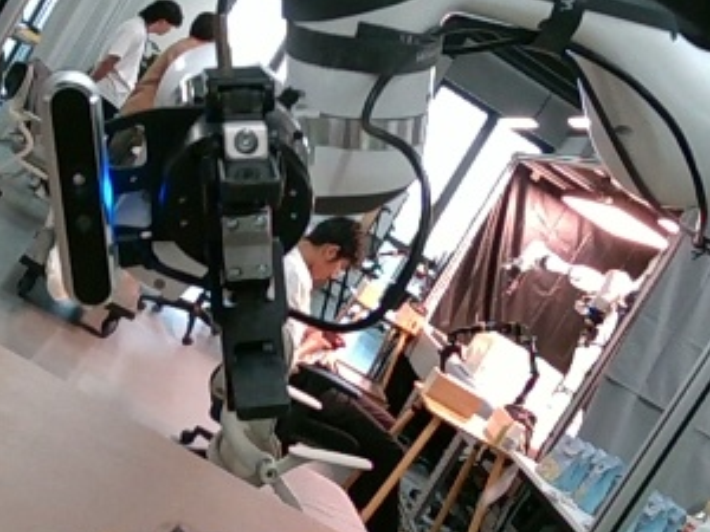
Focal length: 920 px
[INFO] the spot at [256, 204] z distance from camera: 15.7 in
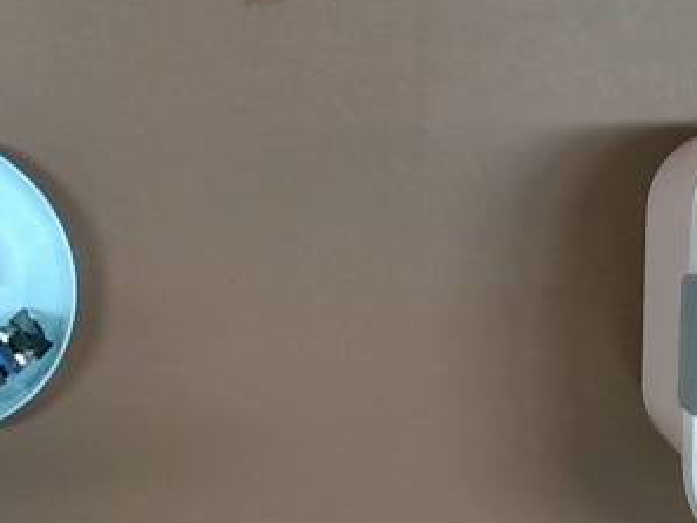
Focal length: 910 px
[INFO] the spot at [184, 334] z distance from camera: 21.9 in
